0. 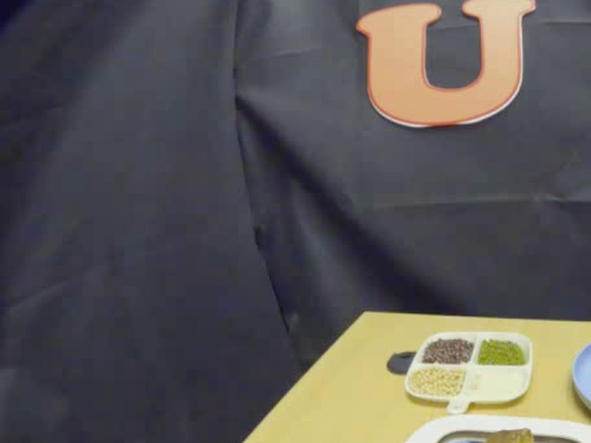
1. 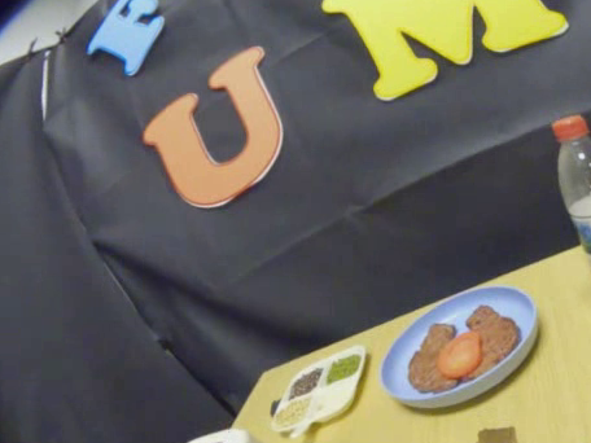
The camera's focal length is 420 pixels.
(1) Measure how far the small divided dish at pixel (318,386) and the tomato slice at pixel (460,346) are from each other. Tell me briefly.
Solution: They're about 257 millimetres apart.
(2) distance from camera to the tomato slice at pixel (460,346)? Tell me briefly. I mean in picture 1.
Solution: Roughly 430 millimetres from the viewpoint.
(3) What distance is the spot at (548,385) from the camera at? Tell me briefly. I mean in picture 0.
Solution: Looks like 404 millimetres.
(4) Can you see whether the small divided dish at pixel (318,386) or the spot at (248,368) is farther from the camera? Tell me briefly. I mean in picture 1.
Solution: The farther one is the spot at (248,368).
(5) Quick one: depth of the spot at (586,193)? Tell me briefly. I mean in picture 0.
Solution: It's 604 millimetres away.
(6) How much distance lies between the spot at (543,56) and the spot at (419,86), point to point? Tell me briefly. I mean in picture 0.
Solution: About 239 millimetres, straight-line.
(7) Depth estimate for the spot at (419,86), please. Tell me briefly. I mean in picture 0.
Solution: Approximately 749 millimetres.
